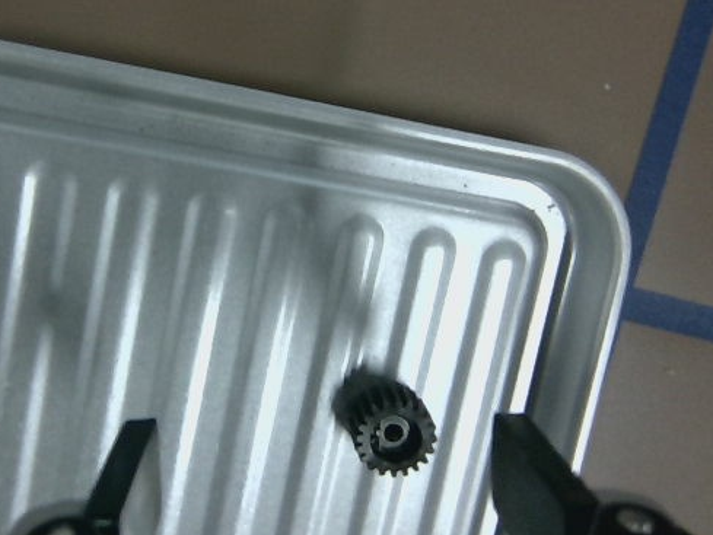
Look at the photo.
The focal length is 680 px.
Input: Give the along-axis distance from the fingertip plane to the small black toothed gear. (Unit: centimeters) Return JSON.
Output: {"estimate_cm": 1.8}
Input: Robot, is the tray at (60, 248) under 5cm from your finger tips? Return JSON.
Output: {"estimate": false}
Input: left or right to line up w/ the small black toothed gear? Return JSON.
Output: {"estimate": "right"}
